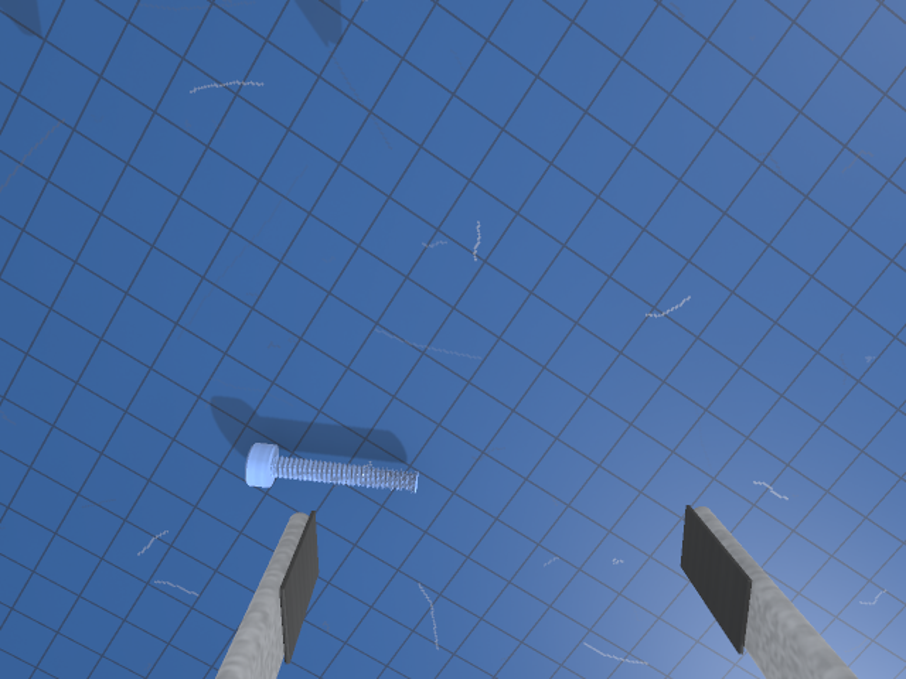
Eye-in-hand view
[request] What's the distance from my viewpoint to the bolt seen at (275, 466)? Round it. Reply in plain English.
[reply] About 0.16 m from the camera.
[request] In a straight line, how far is the spot at pixel (681, 454) from the fingertips? Round it. Reply in plain English.
[reply] About 0.09 m straight-line.
[request] What planar move lines the claw up with the spot at pixel (800, 45), no forward motion? Round it. Reply in plain English.
[reply] Move the gripper 0.08 m to the right and 0.09 m up.
[request] does the gripper's pointing line pass within 0.02 m of the bolt seen at (275, 466)
[reply] No
